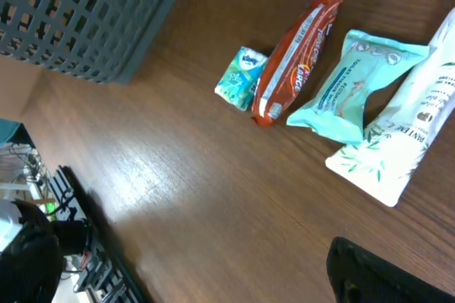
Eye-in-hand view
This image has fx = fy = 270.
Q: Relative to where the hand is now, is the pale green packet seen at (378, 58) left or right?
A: Right
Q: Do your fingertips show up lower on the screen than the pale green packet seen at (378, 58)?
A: Yes
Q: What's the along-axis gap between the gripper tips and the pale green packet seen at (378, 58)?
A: 21.2 cm
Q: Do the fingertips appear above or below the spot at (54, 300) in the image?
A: Above
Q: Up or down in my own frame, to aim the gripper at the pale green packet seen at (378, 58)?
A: Up
